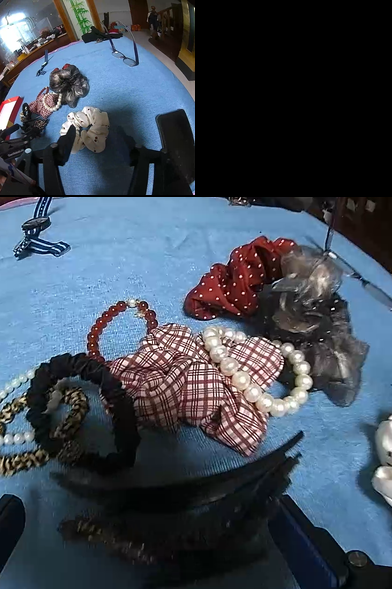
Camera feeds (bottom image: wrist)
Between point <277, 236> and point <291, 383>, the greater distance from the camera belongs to point <277, 236>.
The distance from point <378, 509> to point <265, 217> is 18 in.
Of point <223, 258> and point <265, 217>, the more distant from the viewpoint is point <265, 217>.
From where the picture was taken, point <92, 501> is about 5 in away.
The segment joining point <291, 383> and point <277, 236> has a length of 11 in.
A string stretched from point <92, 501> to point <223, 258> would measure 10 in.
